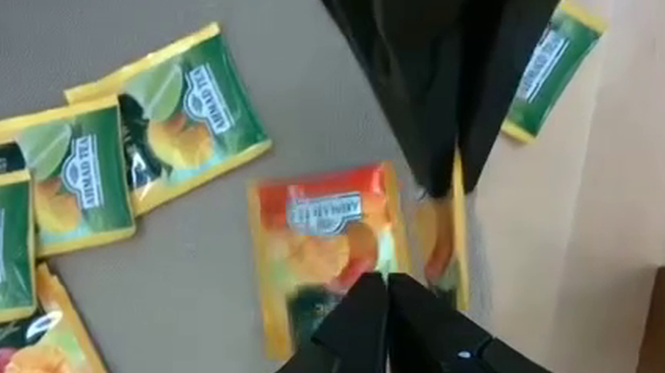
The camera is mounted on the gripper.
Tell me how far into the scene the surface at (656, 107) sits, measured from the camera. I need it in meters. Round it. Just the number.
0.22
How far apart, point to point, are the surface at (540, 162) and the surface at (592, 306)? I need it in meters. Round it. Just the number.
0.07
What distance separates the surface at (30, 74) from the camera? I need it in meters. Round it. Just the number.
0.24
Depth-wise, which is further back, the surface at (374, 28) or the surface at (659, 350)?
surface at (659, 350)
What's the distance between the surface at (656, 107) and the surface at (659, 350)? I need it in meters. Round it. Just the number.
0.11
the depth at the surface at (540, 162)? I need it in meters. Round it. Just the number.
0.22
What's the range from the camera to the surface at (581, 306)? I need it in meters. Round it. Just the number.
0.21
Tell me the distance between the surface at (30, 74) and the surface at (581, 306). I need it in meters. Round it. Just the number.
0.27
